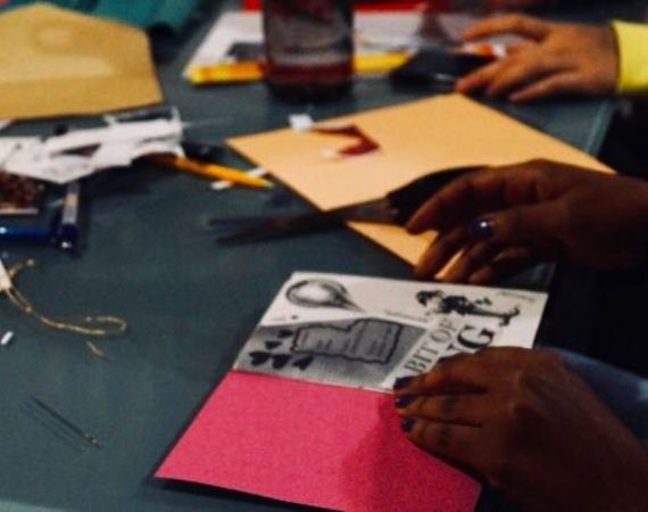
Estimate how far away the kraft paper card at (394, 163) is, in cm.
144.3
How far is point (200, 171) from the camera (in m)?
1.421
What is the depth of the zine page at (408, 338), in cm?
120.2
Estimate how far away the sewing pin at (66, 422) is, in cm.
113.1
